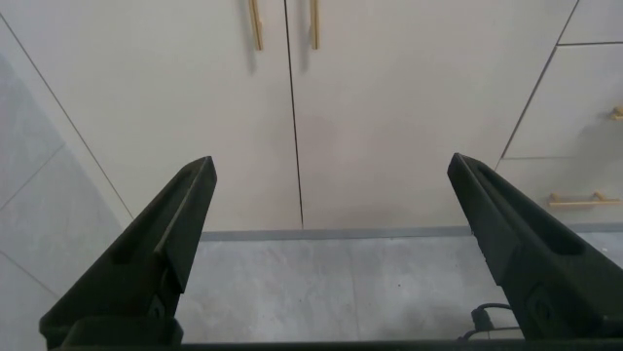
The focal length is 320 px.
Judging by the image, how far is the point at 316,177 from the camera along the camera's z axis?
25.18 inches

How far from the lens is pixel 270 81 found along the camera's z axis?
1.619ft

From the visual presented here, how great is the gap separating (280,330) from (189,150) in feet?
1.413

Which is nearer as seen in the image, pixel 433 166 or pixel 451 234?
pixel 433 166

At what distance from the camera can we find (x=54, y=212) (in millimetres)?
569

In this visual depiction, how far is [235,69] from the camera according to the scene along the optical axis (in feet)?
1.574

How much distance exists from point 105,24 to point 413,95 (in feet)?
1.520

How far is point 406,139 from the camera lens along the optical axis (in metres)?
0.579

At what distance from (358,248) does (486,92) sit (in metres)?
0.489

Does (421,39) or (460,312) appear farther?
(460,312)

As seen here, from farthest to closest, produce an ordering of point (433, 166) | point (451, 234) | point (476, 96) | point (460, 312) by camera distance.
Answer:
1. point (451, 234)
2. point (460, 312)
3. point (433, 166)
4. point (476, 96)

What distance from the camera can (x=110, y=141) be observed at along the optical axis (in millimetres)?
569

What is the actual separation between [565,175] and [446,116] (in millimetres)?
328

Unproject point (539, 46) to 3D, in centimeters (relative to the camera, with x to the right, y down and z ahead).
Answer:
(34.0, -19.6, 46.7)

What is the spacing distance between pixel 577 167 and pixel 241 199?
69.4 centimetres

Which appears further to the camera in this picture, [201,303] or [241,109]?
[201,303]

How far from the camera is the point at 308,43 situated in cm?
45.4

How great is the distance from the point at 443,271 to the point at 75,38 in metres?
0.864

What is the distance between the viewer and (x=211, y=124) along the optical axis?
0.545 meters

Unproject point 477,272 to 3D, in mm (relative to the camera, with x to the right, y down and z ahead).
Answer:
(415, 235, 786)

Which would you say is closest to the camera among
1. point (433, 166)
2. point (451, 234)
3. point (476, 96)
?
point (476, 96)

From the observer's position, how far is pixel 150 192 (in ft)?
2.167

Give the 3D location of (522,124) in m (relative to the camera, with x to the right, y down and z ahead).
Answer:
(0.376, -0.096, 0.561)
